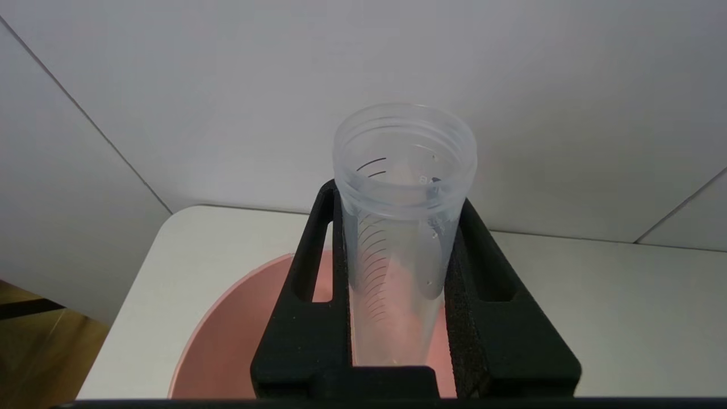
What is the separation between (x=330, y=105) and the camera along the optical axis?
0.211 metres

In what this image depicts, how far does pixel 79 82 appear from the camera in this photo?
0.722 feet

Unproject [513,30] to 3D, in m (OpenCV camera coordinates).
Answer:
(0.067, -0.075, 0.160)

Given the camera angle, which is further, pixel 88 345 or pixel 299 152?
pixel 88 345

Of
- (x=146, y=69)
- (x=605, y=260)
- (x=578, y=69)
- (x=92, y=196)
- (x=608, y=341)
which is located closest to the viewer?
(x=578, y=69)

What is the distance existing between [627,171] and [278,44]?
0.712 feet

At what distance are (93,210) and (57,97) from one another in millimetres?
168

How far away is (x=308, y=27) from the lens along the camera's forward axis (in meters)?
0.172

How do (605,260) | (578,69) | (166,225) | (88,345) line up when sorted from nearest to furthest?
(578,69)
(605,260)
(166,225)
(88,345)

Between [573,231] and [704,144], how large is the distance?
10.3 centimetres

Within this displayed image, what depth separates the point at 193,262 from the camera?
29.2 centimetres

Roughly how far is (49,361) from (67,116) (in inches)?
39.55

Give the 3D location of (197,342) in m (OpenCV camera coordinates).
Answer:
(-0.083, 0.072, 0.187)

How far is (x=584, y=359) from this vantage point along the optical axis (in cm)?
24.1

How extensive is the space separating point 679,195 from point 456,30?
19.0 cm

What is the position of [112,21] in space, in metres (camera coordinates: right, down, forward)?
(-0.124, -0.090, 0.182)

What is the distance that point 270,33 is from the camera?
177 millimetres

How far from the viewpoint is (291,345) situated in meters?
0.069

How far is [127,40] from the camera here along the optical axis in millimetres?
191

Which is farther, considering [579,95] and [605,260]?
[605,260]

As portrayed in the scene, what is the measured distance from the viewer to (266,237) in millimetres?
302

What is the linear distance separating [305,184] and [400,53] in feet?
0.441

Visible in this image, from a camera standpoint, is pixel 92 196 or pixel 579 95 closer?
pixel 579 95
